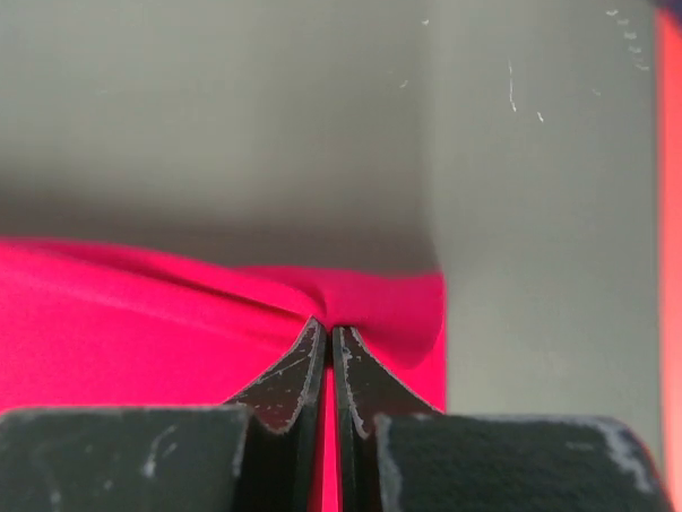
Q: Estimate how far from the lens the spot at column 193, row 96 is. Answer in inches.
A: 9.0 in, roughly.
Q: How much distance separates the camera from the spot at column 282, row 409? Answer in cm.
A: That's 7.3 cm.
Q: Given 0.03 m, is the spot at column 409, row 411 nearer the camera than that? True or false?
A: false
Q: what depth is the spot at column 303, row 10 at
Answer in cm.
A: Maybe 21.1 cm.
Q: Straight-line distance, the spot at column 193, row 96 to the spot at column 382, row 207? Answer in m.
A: Straight line: 0.114 m.
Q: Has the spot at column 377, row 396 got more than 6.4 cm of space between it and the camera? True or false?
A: true
